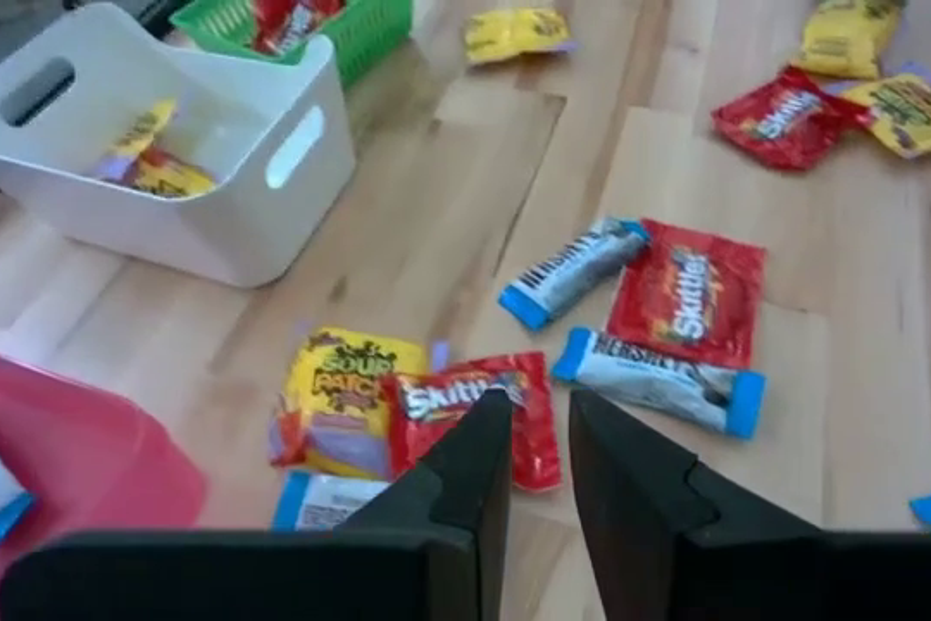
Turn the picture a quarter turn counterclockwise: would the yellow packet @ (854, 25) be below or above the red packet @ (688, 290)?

above

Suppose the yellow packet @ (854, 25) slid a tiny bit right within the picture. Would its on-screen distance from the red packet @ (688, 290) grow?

yes

